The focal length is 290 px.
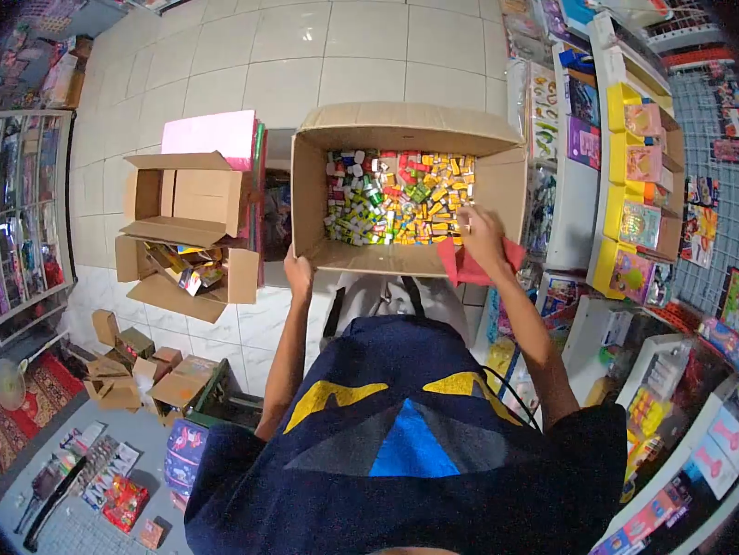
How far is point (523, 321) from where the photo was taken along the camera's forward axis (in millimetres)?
431

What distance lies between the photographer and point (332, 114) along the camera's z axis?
50.5 cm

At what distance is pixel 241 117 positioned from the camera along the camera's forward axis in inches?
28.98

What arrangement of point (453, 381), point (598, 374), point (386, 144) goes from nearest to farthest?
point (453, 381)
point (386, 144)
point (598, 374)

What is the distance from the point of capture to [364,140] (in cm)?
64.0

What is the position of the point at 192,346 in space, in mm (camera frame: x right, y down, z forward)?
(-1128, 438, 1528)

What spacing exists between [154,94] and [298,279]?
1740 mm

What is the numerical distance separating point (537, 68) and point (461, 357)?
124.8 cm

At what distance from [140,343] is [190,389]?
60.5cm

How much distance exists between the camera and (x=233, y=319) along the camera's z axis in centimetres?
142.6

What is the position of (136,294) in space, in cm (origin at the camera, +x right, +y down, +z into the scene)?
(-80.4, 5.6, 74.0)

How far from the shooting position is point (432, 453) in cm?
21.3

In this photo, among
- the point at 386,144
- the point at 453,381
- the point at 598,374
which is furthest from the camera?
the point at 598,374

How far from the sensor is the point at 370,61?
107.0 cm

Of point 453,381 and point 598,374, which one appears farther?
point 598,374

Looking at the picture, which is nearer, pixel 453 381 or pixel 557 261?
pixel 453 381

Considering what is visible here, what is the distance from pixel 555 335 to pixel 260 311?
1412 mm

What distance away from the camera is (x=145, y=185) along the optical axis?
2.557ft

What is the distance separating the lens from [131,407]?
3.954 feet

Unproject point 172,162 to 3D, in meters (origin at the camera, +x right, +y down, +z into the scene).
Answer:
(-0.683, -0.406, 0.761)

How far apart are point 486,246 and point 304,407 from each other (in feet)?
1.33

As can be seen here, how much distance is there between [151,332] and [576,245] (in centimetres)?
238.3
